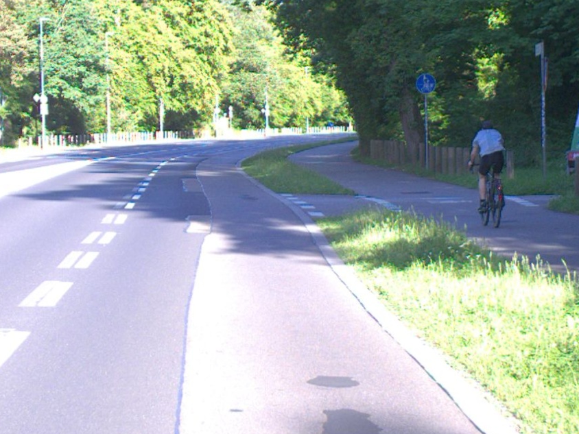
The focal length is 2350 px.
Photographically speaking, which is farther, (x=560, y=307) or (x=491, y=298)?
(x=491, y=298)

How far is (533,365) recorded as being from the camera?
1506 cm

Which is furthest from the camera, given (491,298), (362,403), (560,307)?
(491,298)

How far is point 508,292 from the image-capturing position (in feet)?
65.7

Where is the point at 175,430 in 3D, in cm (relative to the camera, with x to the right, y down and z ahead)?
(-57, 108, 1189)

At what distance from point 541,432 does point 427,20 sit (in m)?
64.0

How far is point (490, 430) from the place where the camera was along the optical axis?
40.5 feet

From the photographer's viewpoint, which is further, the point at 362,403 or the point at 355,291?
the point at 355,291

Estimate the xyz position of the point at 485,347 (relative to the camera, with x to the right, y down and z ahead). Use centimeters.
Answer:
(136, 90, 1644)

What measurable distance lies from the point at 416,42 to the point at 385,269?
165 feet

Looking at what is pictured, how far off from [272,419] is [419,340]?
509cm

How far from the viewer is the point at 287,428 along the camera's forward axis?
12.0 metres

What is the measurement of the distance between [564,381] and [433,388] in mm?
782

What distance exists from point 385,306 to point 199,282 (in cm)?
310

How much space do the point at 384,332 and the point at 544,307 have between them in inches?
53.9

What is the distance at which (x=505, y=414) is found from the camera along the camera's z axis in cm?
1294

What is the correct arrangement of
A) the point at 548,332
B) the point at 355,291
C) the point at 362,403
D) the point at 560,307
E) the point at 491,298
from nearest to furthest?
the point at 362,403 → the point at 548,332 → the point at 560,307 → the point at 491,298 → the point at 355,291

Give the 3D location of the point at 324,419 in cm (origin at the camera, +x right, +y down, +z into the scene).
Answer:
(19, 109, 1276)

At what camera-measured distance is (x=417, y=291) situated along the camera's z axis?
71.7ft

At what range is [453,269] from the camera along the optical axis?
80.0ft

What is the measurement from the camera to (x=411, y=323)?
1910cm

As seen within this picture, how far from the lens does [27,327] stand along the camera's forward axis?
18.1 meters
